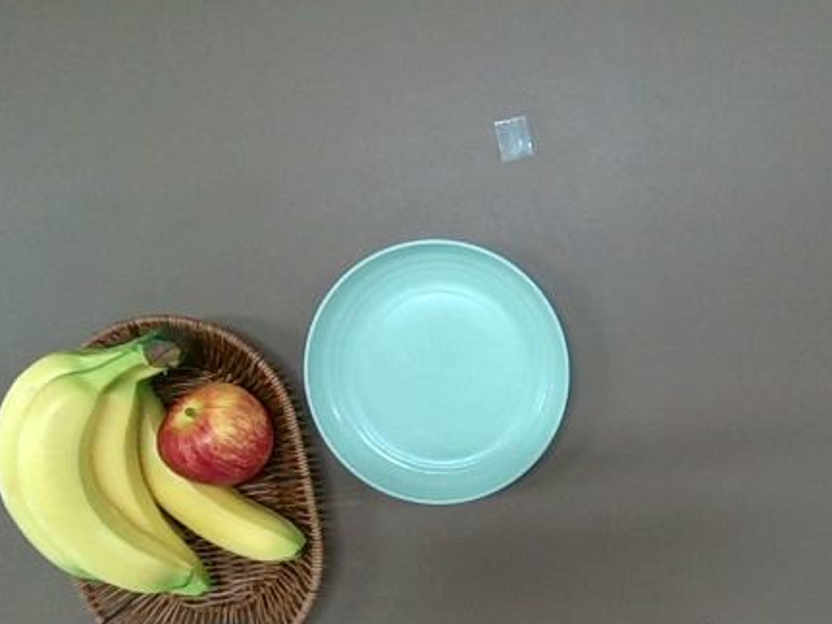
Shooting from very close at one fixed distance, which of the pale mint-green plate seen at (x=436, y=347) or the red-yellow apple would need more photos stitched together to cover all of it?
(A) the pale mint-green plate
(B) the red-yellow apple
A
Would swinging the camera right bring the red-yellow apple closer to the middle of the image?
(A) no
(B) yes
A
